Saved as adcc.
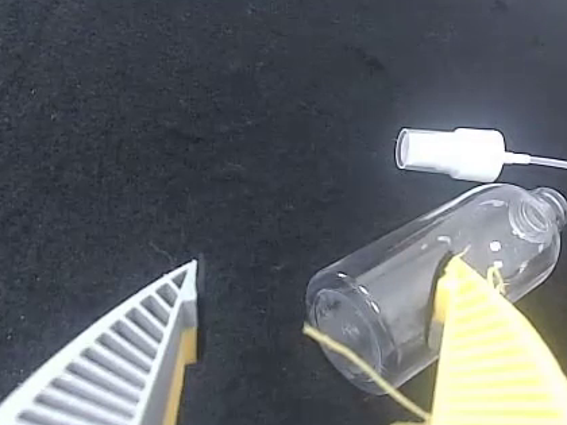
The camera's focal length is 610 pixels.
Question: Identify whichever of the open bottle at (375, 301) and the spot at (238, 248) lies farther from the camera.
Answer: spot at (238, 248)

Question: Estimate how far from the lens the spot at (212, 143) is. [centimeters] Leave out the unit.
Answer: 24.6

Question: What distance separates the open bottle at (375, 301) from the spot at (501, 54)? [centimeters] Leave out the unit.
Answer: 21.1

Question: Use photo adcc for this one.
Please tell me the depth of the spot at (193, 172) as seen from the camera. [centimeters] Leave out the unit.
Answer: 23.6

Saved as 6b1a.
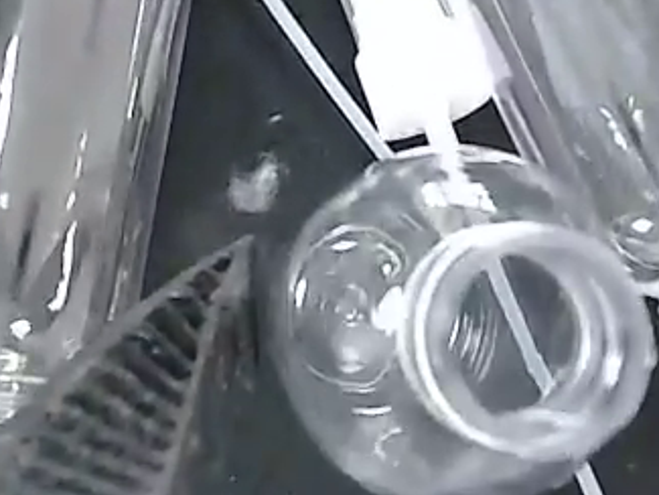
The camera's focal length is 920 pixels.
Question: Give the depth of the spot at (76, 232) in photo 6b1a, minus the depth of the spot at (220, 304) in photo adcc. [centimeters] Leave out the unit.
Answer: -5.1

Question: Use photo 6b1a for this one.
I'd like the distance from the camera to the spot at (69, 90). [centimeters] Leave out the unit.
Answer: 15.6

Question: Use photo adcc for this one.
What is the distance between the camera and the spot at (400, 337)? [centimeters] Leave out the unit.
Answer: 17.5

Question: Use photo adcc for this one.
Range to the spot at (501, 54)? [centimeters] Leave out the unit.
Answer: 33.1

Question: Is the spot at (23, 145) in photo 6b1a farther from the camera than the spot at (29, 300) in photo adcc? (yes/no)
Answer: no

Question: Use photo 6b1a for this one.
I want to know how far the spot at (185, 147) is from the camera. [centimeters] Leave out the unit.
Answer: 18.6

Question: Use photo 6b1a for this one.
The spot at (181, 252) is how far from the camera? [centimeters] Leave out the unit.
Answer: 18.5

